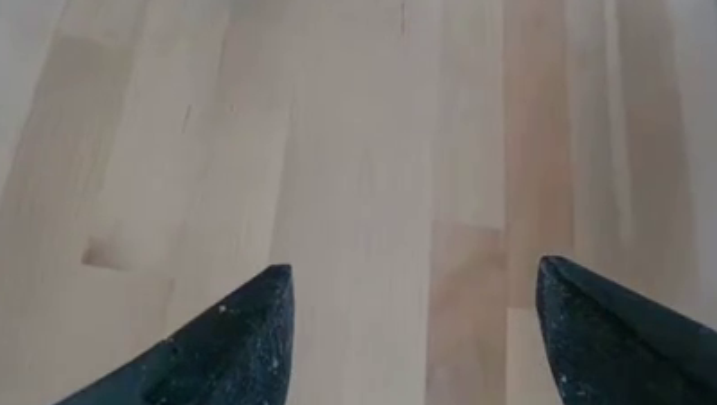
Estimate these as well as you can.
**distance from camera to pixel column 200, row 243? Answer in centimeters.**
31.4 cm.

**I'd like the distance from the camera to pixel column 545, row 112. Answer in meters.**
0.399 m.

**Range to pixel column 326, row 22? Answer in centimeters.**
38.0 cm.

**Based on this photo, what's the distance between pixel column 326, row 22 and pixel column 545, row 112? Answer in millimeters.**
160 mm.

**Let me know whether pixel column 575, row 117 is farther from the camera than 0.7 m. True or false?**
False.

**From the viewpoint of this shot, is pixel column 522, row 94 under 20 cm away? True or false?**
False.

